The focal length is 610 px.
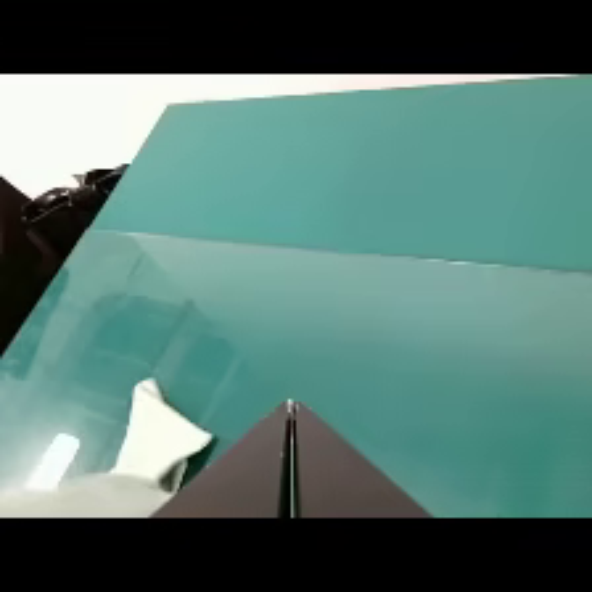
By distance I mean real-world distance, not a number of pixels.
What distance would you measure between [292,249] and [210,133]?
371 mm

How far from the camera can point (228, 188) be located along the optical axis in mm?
981

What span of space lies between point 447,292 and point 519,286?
76mm

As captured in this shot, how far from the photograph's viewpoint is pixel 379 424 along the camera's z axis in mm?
644

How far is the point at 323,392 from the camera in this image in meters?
0.70

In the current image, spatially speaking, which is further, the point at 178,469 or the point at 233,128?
the point at 233,128

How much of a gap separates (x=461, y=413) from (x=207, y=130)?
724 millimetres

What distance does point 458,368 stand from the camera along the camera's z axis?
2.104 ft

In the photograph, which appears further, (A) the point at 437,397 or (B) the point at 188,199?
(B) the point at 188,199

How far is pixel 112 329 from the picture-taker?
919mm

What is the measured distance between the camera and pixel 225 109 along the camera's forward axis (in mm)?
1112

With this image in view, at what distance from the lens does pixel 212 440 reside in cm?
72.2

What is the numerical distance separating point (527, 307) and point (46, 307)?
0.75 metres

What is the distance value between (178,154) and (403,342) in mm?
615

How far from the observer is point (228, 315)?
2.720 ft

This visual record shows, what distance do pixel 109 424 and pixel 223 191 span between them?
16.33 inches

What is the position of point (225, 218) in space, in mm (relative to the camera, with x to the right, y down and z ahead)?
(-48, -173, 944)

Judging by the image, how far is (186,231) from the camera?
3.177 ft

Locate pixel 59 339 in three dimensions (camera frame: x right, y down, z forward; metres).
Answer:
(-0.313, 0.017, 0.962)

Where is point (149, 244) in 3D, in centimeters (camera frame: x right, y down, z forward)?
(-17.7, -13.9, 99.6)

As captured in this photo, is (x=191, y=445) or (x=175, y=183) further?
(x=175, y=183)
